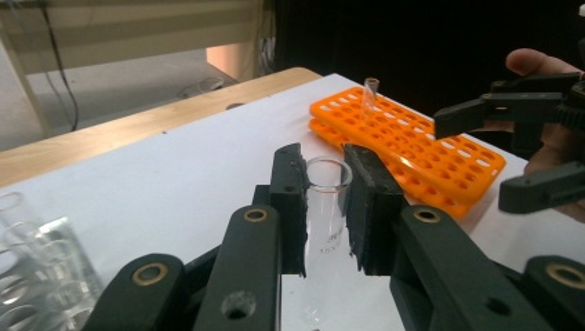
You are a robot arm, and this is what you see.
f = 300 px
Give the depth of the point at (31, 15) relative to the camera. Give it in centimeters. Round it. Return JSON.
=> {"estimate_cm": 111}
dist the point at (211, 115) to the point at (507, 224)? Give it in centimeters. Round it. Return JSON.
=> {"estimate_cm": 45}
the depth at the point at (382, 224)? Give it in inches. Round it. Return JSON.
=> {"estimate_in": 3}
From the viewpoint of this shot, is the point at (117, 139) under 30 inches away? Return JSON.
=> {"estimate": true}
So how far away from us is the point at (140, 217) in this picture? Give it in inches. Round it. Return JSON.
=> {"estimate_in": 12}
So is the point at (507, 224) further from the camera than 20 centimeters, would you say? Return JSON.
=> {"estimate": true}
